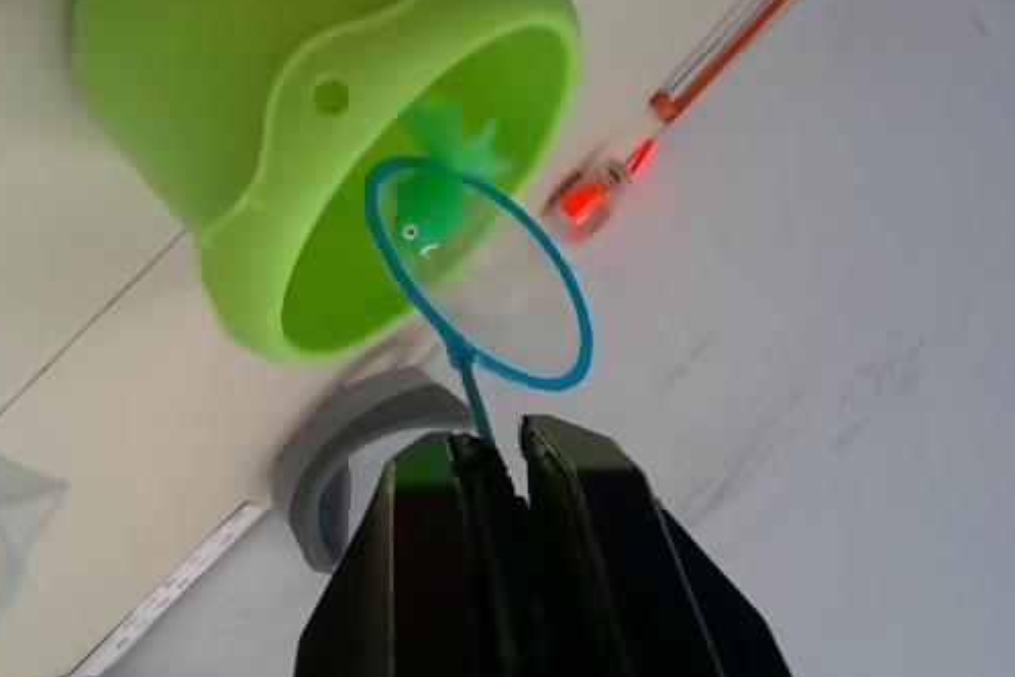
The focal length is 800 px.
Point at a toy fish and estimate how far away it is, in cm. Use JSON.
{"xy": [431, 196], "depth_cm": 19.3}
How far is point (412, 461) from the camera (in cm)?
7.8
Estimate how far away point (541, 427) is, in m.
0.085
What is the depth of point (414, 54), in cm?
13.0
